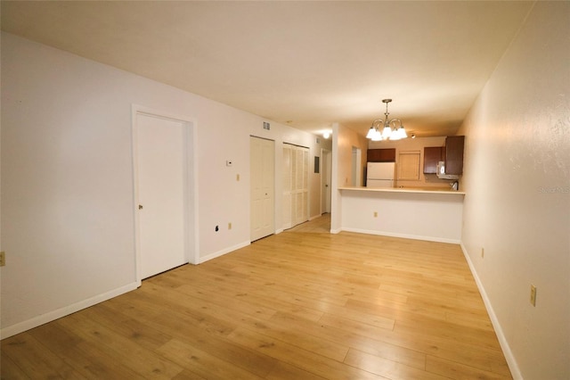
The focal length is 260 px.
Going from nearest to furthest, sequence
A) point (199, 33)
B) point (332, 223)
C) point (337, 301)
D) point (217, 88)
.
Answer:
1. point (199, 33)
2. point (337, 301)
3. point (217, 88)
4. point (332, 223)

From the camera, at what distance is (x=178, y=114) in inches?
135

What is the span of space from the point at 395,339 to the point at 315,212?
547cm

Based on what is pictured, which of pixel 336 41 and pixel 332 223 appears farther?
pixel 332 223

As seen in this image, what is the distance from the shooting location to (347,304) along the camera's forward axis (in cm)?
263

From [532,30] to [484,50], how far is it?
0.63 metres

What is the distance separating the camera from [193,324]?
231 cm

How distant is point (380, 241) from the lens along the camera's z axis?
5.01 metres

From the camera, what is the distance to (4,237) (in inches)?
82.1

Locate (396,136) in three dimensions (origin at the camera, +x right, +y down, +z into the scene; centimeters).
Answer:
(161, -78, 381)

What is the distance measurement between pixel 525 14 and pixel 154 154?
3.61m

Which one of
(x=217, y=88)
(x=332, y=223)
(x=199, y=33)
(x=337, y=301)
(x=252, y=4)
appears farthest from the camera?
(x=332, y=223)

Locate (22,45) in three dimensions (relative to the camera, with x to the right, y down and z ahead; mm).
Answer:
(-2117, -1168, 2131)

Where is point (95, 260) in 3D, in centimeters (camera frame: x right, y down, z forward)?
(-188, 70, 262)

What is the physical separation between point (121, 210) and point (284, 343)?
2.13 m

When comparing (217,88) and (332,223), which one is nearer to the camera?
(217,88)

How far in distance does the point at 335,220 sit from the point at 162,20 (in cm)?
464

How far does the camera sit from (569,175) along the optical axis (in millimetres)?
1181

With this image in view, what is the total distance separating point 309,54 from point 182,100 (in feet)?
6.24

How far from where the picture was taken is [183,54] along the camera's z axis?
7.99 ft

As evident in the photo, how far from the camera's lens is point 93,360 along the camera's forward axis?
6.12ft

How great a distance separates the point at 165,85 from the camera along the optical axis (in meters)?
3.24

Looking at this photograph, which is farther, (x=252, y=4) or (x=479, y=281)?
(x=479, y=281)
